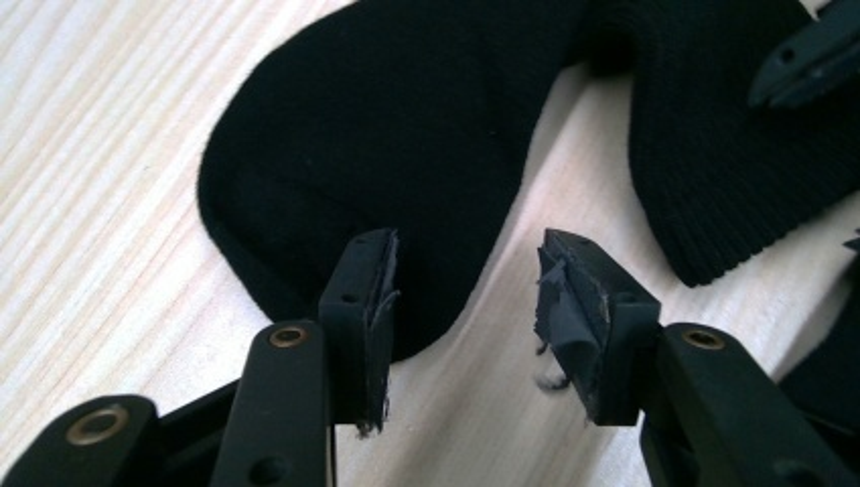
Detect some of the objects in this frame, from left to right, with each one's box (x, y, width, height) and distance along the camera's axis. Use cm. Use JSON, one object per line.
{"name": "black sock", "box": [199, 0, 383, 359], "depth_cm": 12.3}
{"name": "black sock", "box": [576, 0, 284, 286], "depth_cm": 11.3}

